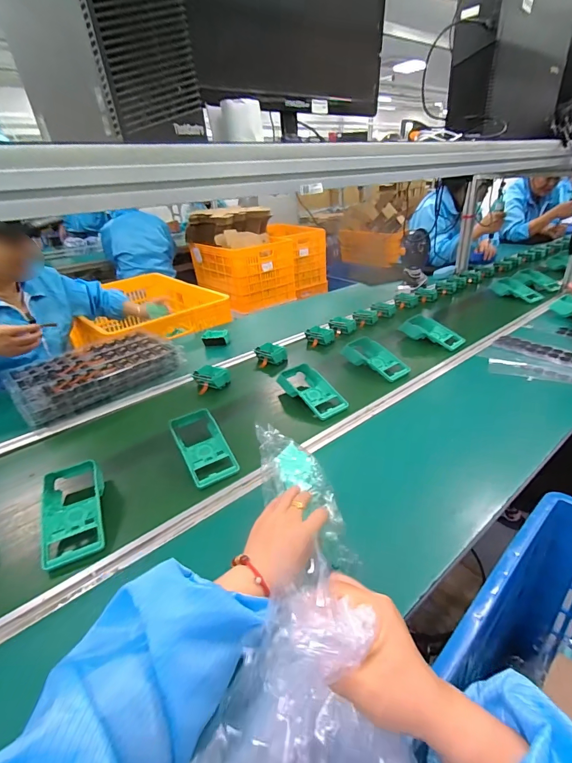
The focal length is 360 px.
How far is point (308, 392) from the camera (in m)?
0.818
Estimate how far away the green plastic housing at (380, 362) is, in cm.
97.4
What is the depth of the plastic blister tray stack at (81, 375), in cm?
96.8
